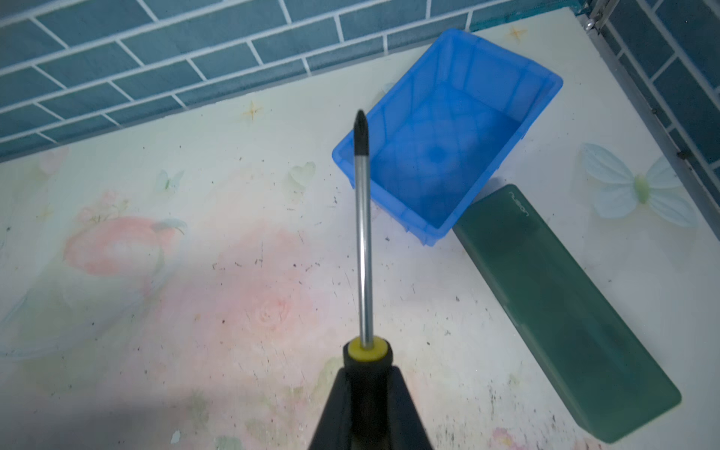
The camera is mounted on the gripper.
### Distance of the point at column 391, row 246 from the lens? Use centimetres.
I'd say 28 centimetres.

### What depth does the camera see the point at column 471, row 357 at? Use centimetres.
Approximately 24 centimetres.

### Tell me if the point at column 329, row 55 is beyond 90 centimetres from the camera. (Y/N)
N

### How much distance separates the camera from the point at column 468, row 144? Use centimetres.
I'd say 30 centimetres.

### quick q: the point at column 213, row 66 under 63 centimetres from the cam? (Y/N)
Y

